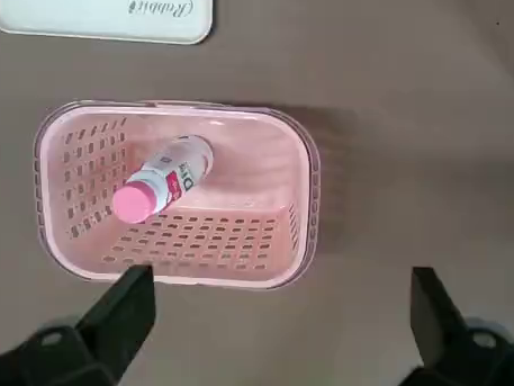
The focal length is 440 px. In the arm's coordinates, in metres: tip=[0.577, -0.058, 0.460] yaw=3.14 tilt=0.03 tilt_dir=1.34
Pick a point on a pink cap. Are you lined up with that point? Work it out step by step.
Pink cap: pixel (133, 200)
Going straight down, the gripper lands at: (307, 137)
Error right in the image: about -0.168 m
Error up in the image: about -0.057 m
Image right, in the arm's axes = (cos(yaw), sin(yaw)) = (cos(3.14), sin(3.14)) = (-1.000, 0.002)
Image up, in the arm's axes = (-sin(yaw), cos(yaw)) = (-0.002, -1.000)
Move = error right * image right + error up * image up = -0.168 * (-1.000, 0.002) + (-0.057) * (-0.002, -1.000) = (0.168, 0.057) m
New position = tip + move = (0.577, -0.058) + (0.168, 0.057) = (0.745, -0.001) m
Length of the move = sqrt(0.168^2 + 0.057^2) = 0.177 m
Lined up (within 0.02 m)? 0.177 >= 0.02, so no
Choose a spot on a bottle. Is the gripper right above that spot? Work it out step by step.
Bottle: pixel (183, 163)
Going straight down, the gripper lands at: (307, 137)
Error right in the image: about -0.146 m
Error up in the image: about -0.041 m
Image right, in the arm's axes = (cos(yaw), sin(yaw)) = (cos(3.14), sin(3.14)) = (-1.000, 0.002)
Image up, in the arm's axes = (-sin(yaw), cos(yaw)) = (-0.002, -1.000)
Move = error right * image right + error up * image up = -0.146 * (-1.000, 0.002) + (-0.041) * (-0.002, -1.000) = (0.146, 0.041) m
New position = tip + move = (0.577, -0.058) + (0.146, 0.041) = (0.723, -0.017) m
Length of the move = sqrt(0.146^2 + 0.041^2) = 0.152 m
Lined up (within 0.02 m)? 0.152 >= 0.02, so no
